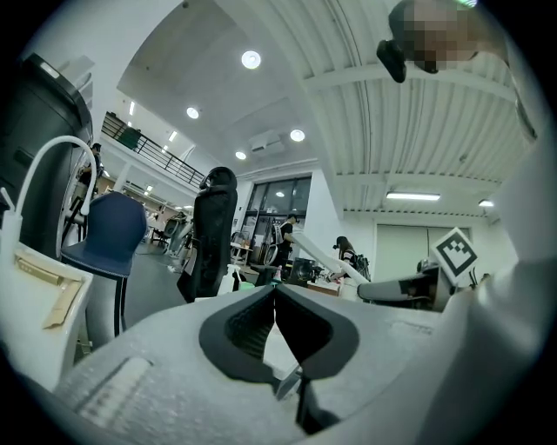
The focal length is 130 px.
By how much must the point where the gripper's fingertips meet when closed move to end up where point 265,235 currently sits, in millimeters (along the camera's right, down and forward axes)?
(-420, 588, 5278)

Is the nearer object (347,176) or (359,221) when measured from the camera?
(347,176)

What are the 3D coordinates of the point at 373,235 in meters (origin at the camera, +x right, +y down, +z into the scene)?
(2.866, 0.429, 3.319)

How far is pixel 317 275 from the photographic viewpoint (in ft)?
5.778

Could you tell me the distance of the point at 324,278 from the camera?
70.38 inches

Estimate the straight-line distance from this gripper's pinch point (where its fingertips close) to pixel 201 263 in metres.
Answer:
0.713

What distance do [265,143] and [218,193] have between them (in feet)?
14.928

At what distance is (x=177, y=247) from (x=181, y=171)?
3430mm

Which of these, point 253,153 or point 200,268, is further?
point 253,153

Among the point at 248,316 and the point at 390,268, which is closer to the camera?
the point at 248,316

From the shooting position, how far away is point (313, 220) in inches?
169.59

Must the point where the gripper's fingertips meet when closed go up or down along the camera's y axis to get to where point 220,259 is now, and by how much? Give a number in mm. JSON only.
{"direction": "down", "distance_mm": 146}

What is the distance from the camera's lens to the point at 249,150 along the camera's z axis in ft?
16.954

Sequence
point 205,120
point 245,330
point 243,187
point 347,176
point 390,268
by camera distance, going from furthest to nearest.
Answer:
point 243,187
point 205,120
point 390,268
point 347,176
point 245,330

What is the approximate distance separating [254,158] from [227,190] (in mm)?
5629

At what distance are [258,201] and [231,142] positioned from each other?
285.4cm

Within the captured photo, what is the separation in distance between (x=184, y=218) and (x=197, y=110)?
3.988 m

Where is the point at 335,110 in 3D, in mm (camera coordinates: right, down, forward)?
(763, -1408, 1305)

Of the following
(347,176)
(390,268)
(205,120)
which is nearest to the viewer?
(347,176)

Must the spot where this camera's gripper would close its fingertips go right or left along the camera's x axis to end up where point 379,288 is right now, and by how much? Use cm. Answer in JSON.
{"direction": "right", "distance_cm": 13.9}

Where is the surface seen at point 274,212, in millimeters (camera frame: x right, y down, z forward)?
(-54, -341, 5534)

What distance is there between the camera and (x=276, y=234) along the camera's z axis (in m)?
2.669

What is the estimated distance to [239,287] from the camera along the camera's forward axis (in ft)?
1.721

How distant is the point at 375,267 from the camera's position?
3163 millimetres

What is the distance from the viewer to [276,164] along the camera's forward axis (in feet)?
17.717

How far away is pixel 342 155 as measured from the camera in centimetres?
198.9

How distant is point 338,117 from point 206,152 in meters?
5.445
